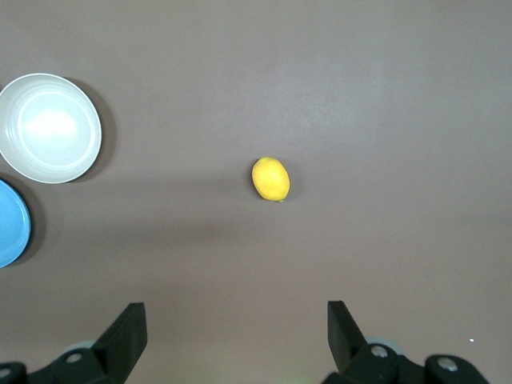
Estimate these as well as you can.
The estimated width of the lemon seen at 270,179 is 0.064 metres.
